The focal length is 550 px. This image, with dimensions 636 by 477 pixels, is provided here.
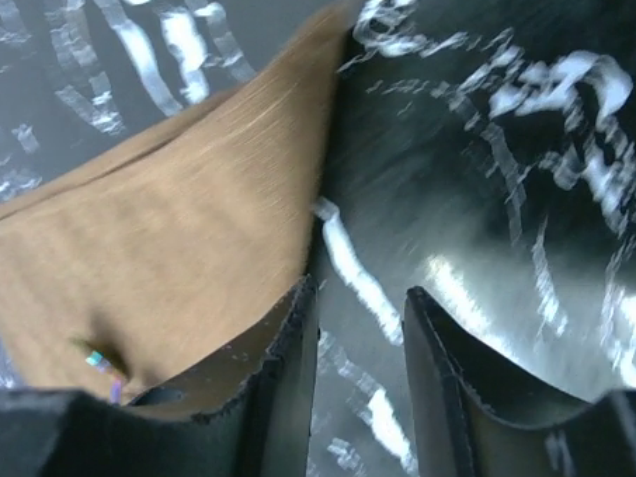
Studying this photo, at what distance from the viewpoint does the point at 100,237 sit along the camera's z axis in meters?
0.295

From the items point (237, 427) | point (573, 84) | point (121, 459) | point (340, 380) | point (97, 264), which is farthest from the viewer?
point (97, 264)

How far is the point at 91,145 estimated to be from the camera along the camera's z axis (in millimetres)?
267

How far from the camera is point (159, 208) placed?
246 mm

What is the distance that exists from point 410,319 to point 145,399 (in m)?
0.075

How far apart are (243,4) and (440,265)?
0.332 ft

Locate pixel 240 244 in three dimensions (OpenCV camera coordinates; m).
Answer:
(-0.029, 0.002, 0.216)

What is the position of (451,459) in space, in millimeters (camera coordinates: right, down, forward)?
(18, 30, 73)

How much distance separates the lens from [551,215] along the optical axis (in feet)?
0.444

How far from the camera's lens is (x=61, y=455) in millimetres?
35

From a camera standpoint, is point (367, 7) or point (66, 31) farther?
point (66, 31)

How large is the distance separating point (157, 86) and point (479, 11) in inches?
5.29

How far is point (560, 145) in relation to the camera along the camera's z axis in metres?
0.126

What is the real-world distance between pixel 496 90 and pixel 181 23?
116 millimetres

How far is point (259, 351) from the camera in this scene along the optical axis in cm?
9.7

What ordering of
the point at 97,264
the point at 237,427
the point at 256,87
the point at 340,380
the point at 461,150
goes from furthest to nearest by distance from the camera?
1. the point at 97,264
2. the point at 340,380
3. the point at 256,87
4. the point at 461,150
5. the point at 237,427

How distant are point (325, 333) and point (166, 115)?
0.105m

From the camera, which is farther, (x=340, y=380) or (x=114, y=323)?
(x=114, y=323)

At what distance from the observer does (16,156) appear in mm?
326

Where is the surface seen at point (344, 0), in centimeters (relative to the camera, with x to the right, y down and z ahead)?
(0.7, -6.5, 14.7)

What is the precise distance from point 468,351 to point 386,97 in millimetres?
83

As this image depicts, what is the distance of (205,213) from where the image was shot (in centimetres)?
22.5
